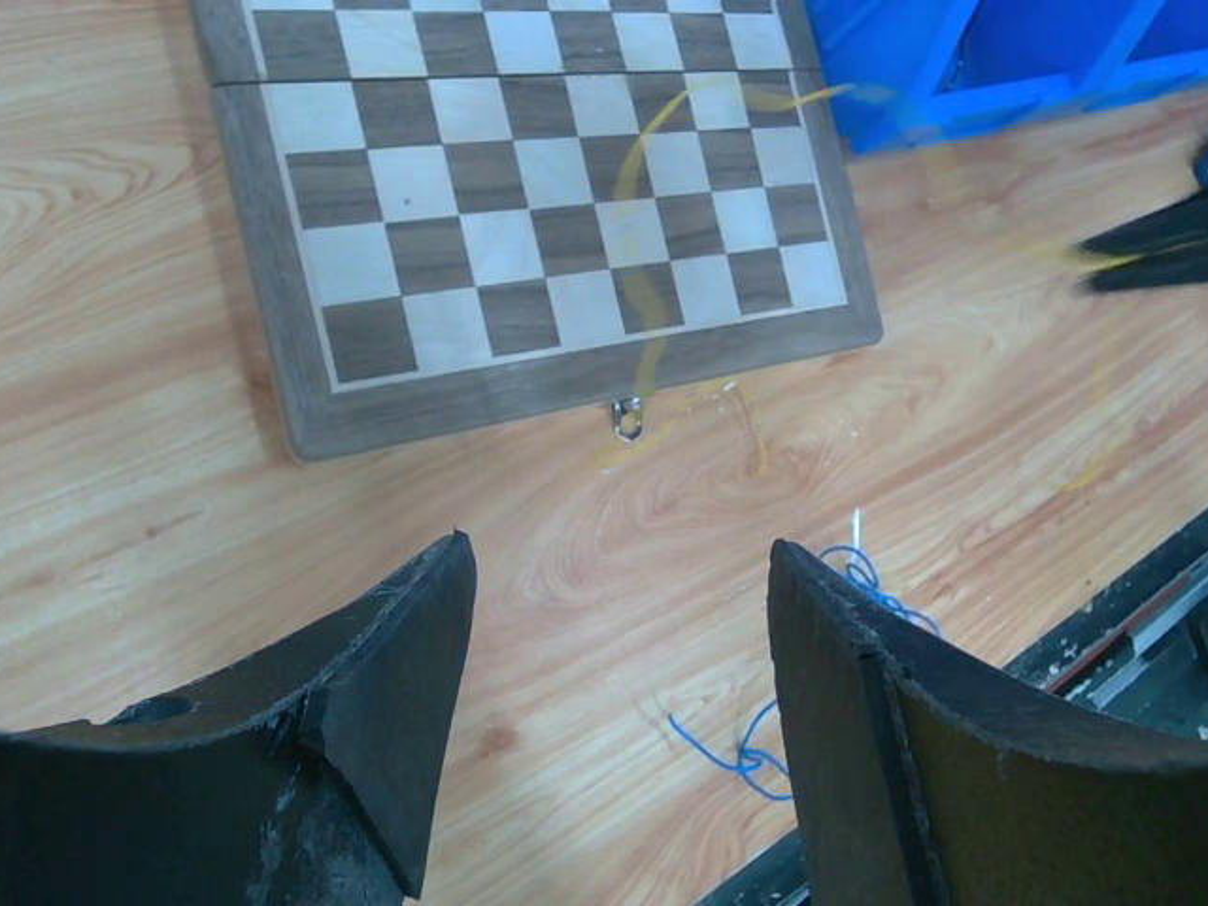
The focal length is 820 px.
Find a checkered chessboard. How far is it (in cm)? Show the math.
Location: (472, 244)
Edge pixels: (534, 76), (581, 348)
Apparent size = √((581 − 534)² + (348 − 76)²) = 276 px
Physical size ≈ 12.0 cm
Depth = focal length × physical size / apparent size = 820 × 12.0 / 276 = 35.7 cm
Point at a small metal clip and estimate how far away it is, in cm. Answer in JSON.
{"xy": [629, 406], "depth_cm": 37.4}
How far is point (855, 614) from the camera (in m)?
0.105
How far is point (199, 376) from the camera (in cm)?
31.1
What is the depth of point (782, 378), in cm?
42.1
